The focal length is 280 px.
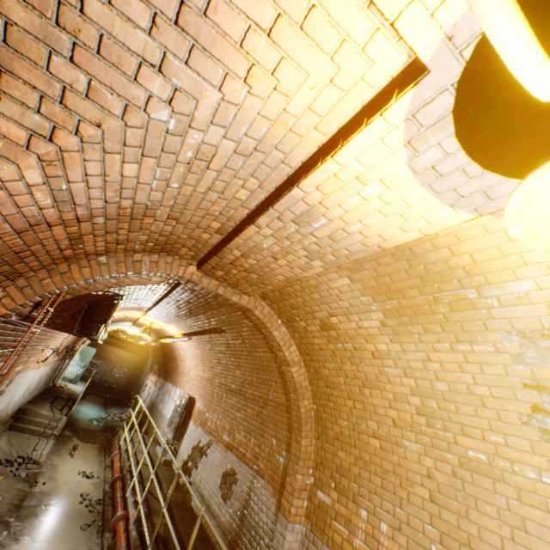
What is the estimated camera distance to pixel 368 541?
288 centimetres

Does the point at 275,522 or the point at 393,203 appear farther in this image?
the point at 275,522

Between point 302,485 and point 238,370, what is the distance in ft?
9.91

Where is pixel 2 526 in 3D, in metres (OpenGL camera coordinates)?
(-4.94, -4.55, -4.98)

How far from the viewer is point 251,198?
207cm

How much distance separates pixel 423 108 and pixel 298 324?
3063mm

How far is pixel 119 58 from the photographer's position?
1.15 meters

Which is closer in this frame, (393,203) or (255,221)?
(393,203)

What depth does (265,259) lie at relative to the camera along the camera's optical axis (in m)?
2.69

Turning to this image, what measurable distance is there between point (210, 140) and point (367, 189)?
35.6 inches

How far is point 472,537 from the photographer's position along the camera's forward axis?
222cm

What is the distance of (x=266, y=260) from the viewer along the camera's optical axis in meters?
2.71

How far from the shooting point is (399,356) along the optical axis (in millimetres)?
2729

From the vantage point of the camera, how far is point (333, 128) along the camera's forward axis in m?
1.39

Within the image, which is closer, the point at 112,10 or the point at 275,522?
the point at 112,10

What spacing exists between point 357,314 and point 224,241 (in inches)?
62.5

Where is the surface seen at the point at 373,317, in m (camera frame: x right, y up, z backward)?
(0.99, -0.43, -2.75)

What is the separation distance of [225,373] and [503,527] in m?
5.97

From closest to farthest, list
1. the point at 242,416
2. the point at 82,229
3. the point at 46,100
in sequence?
the point at 46,100 < the point at 82,229 < the point at 242,416

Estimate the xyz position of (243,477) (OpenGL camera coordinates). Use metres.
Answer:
(-0.58, -3.77, -5.12)

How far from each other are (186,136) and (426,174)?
1236 millimetres

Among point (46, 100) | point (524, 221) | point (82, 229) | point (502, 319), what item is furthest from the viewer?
point (82, 229)

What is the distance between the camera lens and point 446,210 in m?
1.50
